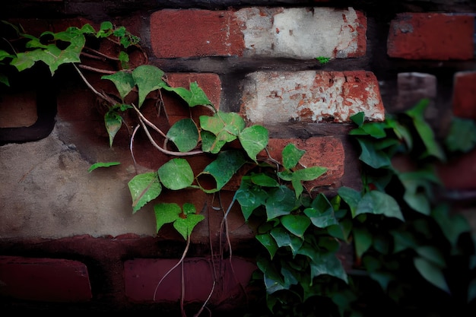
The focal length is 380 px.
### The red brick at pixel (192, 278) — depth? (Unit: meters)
Around 0.406 meters.

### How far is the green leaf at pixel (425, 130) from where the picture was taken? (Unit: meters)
Around 0.395 meters.

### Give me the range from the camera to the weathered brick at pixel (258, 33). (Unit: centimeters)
Around 38.6 centimeters.

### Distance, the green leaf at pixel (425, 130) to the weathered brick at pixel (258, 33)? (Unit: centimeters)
Around 20.1 centimeters.

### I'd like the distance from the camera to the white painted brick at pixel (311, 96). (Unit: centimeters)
Around 39.1 centimeters.

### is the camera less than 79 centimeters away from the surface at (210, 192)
Yes.

